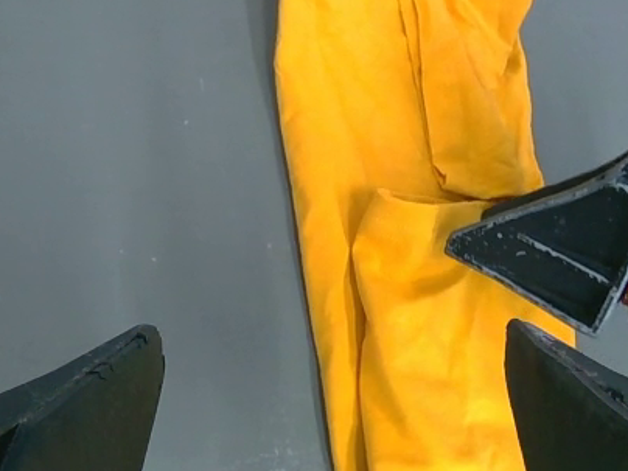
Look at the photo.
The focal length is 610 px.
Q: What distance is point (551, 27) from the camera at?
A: approximately 0.456 metres
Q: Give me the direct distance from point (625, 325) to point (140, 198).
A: approximately 0.329 metres
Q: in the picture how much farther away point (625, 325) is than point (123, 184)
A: approximately 0.124 metres
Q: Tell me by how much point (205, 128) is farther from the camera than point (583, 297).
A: approximately 0.048 metres
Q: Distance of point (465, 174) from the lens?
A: approximately 0.350 metres
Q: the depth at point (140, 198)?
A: approximately 0.286 metres
